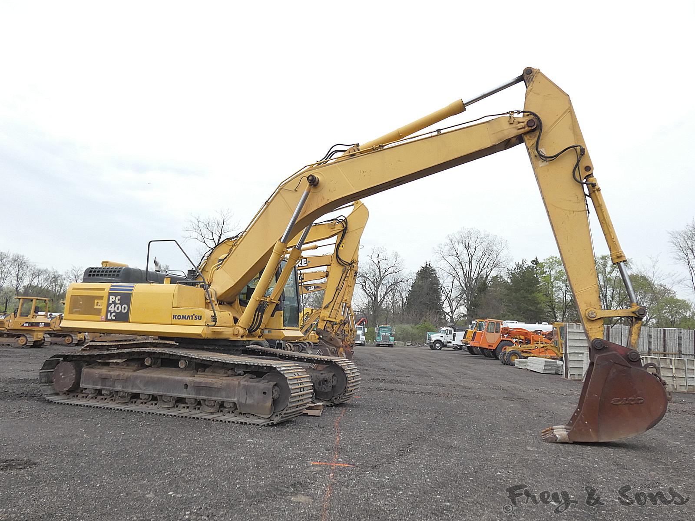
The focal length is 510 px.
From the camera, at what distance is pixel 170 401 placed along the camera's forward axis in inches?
314

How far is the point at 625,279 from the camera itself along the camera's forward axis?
6414 mm

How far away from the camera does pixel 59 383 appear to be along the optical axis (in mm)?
8789

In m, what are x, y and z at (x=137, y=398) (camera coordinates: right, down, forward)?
(-3.54, 2.33, 8.54)

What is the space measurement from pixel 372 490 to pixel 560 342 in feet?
78.6

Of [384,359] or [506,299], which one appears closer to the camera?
[384,359]

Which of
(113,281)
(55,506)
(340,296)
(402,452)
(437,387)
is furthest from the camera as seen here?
(340,296)

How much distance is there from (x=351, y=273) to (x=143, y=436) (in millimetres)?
12975

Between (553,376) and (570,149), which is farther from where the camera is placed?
(553,376)

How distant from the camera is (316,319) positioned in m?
19.7

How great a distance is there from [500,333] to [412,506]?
29773 mm

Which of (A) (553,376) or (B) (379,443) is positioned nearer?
(B) (379,443)

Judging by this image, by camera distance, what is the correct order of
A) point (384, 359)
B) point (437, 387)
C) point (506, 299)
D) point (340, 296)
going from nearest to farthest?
1. point (437, 387)
2. point (340, 296)
3. point (384, 359)
4. point (506, 299)

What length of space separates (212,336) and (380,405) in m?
3.34

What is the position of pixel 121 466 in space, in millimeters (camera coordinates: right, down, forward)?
(-2172, 1976, 4859)

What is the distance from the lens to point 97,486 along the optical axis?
4.24 m

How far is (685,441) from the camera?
723 centimetres

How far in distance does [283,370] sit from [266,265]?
2016 millimetres

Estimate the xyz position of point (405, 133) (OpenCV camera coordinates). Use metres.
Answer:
(0.91, -2.01, 7.97)

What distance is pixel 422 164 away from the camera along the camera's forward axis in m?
7.75

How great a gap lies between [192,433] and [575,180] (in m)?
6.16

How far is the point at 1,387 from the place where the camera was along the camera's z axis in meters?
10.3

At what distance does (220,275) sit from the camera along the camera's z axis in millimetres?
8945
